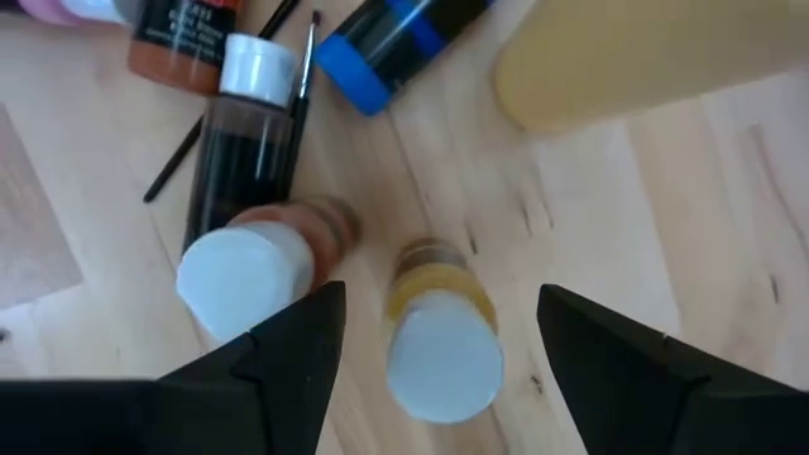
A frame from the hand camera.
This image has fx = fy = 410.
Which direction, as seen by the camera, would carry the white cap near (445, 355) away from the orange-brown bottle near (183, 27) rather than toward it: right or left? right
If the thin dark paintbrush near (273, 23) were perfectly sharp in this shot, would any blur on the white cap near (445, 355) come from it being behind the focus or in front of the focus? in front of the focus
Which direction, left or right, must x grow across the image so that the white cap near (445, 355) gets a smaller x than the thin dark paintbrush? left
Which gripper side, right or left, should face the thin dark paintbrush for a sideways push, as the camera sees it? left
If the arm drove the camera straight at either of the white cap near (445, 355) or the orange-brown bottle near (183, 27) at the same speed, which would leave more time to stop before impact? the orange-brown bottle
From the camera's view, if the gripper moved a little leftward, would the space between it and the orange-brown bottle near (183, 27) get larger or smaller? smaller
